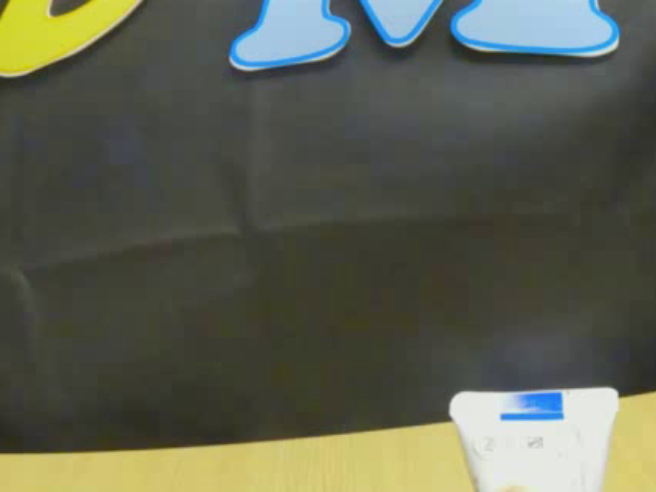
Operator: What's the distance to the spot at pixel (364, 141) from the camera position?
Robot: 54.8cm
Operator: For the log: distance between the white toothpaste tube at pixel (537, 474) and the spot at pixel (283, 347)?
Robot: 53.5cm
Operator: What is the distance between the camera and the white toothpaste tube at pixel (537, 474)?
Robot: 8.8cm
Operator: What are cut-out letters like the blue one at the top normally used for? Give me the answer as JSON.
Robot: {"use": "spelling out words on a display"}
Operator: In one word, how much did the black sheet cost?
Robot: Unknown
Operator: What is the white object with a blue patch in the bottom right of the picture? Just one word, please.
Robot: Tube
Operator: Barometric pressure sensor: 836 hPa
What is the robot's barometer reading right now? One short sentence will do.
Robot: The barometer reads 836 hPa.
